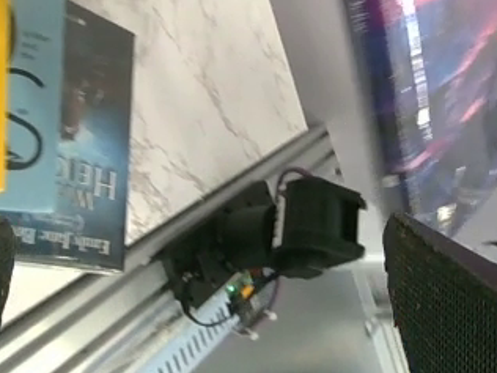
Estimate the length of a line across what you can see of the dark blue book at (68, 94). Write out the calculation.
Real span ≈ 21.1 cm
Edge pixels: (61, 263), (73, 4)
Span in the image = √((73 − 61)² + (263 − 4)²) = 259 px
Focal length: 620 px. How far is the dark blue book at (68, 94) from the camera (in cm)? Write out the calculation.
Distance = focal length × real span / span in the image = 620 × 21.1 / 259 = 50.5 cm
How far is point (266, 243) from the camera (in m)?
0.589
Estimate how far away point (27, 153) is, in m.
0.426
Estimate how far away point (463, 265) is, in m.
0.108
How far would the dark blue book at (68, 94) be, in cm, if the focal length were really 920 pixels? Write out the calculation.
Distance = focal length × real span / span in the image = 920 × 21.1 / 259 = 74.9 cm
